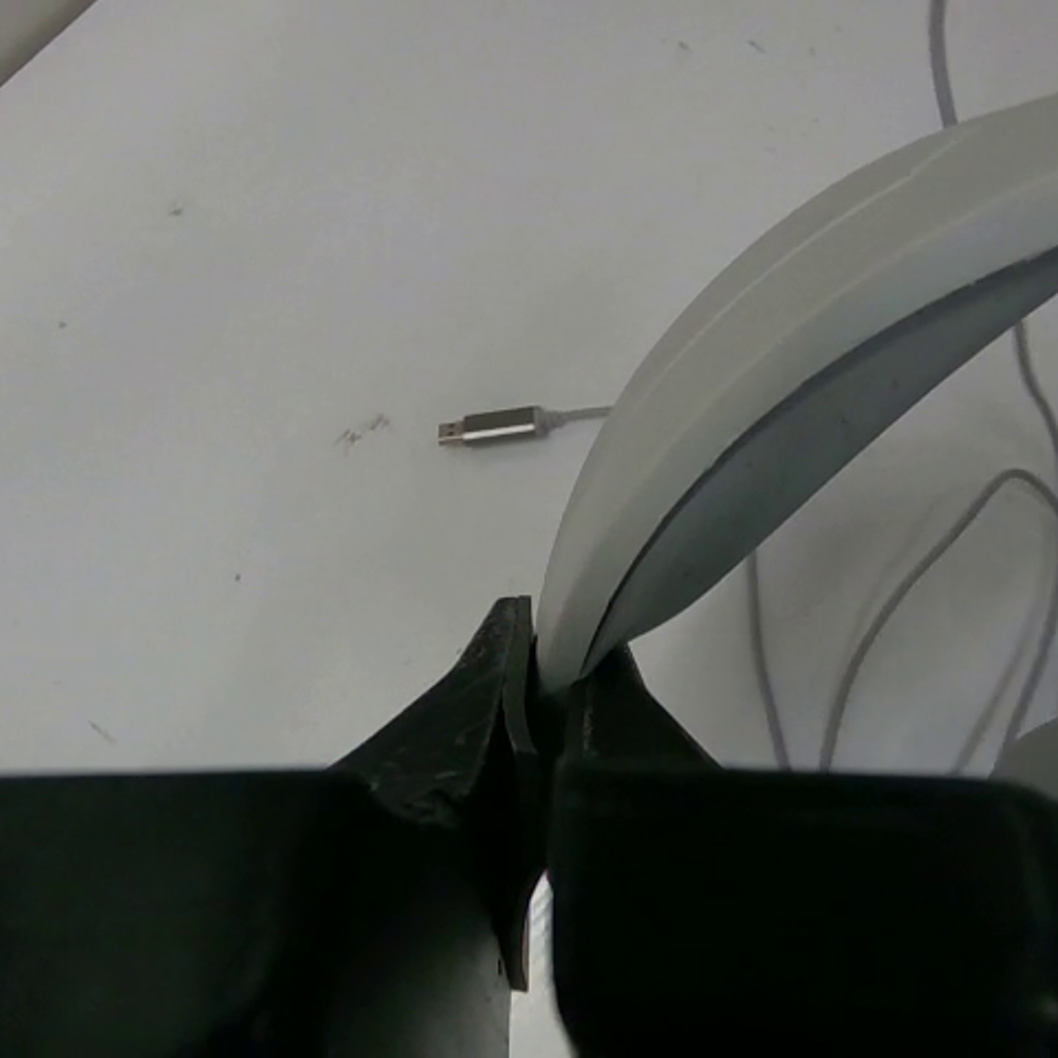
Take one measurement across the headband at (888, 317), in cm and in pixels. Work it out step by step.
Actual span ≈ 2.7 cm
Opposite edges: (811, 199), (933, 385)
Span in pixels = √((933 − 811)² + (385 − 199)²) = 222 px
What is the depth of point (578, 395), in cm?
40.0
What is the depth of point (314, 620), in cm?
38.0
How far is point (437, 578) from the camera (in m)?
0.381
